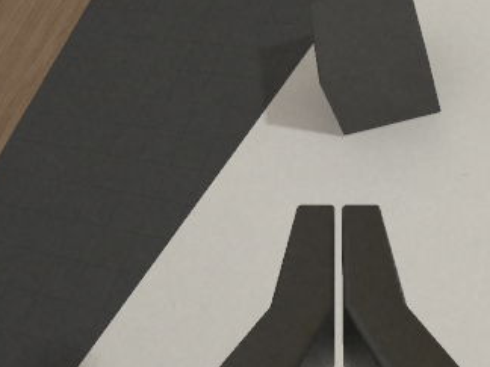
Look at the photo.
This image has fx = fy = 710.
- the spot at (x=224, y=269) alignment move from the gripper's centerline: left: 4.5 cm / down: 10.3 cm
- remaining stroke from the gripper tips to the block at (x=372, y=56): 15.8 cm
- estimated depth of the spot at (x=224, y=269): 27.8 cm
- side shift to align with the block at (x=372, y=56): right: 1.3 cm
